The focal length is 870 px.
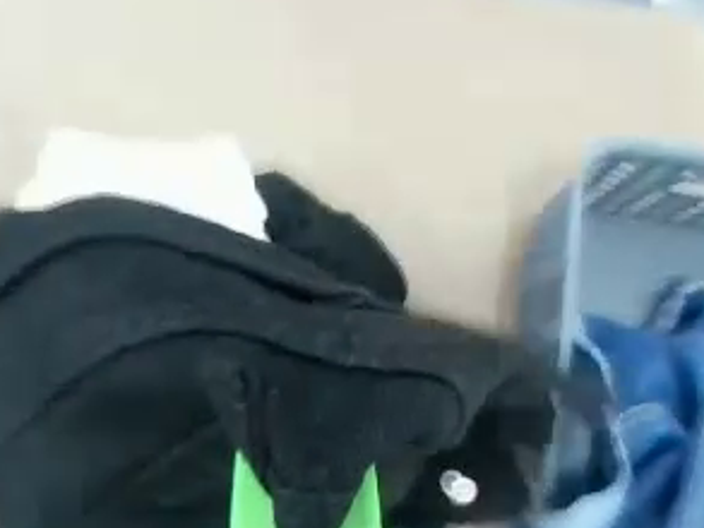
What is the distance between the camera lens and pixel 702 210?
1.597 feet

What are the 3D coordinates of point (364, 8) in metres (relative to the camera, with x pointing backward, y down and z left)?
(-0.535, -0.161, -0.008)

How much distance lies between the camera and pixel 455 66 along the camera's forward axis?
21.07 inches

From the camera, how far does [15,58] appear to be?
1.706 ft

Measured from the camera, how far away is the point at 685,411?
1.398 ft

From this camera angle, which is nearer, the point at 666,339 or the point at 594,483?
the point at 594,483

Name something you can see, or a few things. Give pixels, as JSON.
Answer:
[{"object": "black garment", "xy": [183, 361]}]

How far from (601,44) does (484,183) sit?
0.412 ft

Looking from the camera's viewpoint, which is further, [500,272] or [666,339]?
[500,272]

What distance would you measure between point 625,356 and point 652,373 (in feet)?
0.06

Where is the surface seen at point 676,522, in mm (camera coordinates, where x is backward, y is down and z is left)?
(-372, 118, -149)

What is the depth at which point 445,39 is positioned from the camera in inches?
21.13

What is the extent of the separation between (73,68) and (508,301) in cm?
30.5

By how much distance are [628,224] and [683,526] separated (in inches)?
8.45

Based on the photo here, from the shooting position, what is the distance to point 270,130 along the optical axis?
52.5cm

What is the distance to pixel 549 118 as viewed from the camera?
0.54 m

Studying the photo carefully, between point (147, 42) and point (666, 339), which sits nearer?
point (666, 339)

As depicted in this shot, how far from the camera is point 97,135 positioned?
51.2cm
